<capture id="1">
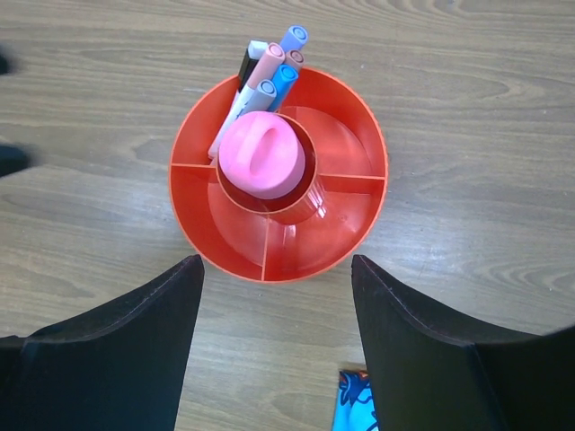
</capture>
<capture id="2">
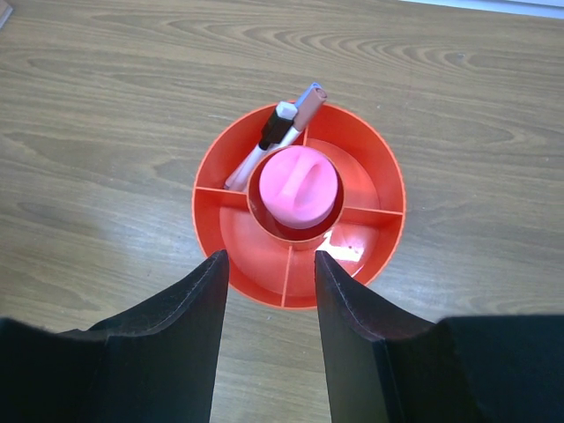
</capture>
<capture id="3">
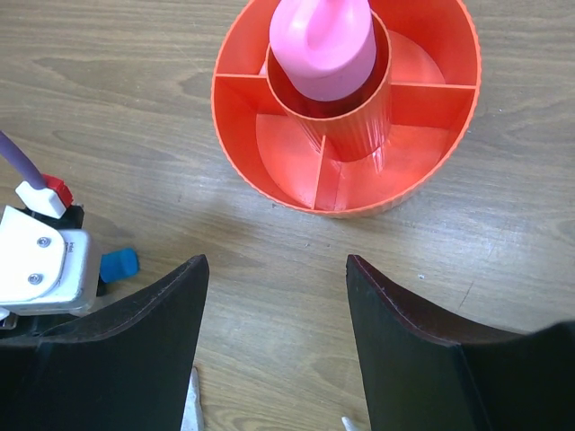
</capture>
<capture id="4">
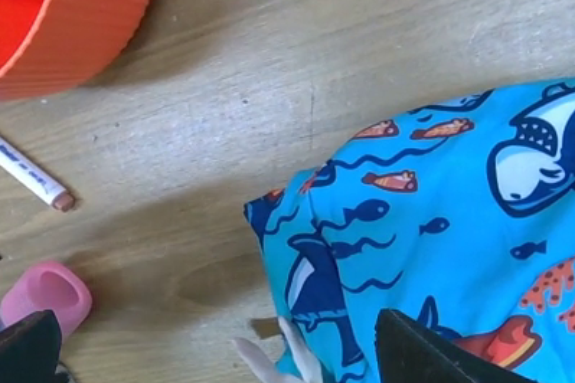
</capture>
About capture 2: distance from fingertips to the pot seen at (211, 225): 13 cm
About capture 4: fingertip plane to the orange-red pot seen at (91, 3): 13 cm
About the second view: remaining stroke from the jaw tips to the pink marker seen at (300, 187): 4 cm
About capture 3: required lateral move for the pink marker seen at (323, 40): Right
